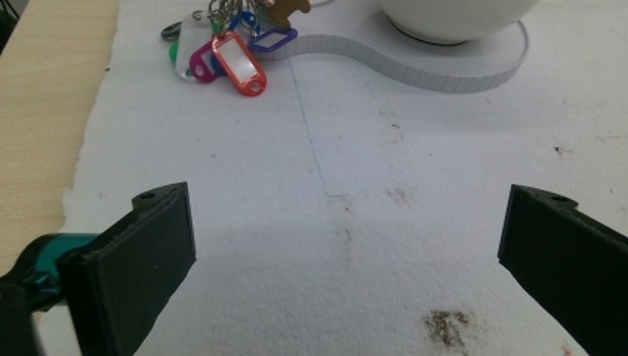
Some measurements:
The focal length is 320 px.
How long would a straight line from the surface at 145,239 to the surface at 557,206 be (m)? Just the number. 0.099
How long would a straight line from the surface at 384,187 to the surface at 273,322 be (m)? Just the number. 0.096
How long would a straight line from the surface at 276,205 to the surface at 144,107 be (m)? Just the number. 0.114
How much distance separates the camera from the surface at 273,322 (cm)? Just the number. 14.4
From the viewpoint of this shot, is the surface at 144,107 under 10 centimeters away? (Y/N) N
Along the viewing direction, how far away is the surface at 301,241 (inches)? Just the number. 6.6
